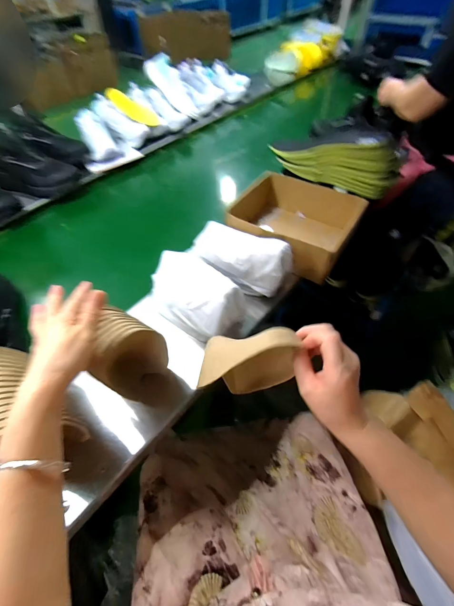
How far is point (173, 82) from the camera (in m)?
1.033
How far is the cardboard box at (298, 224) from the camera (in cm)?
67.8
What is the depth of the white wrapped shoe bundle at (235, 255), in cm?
57.7
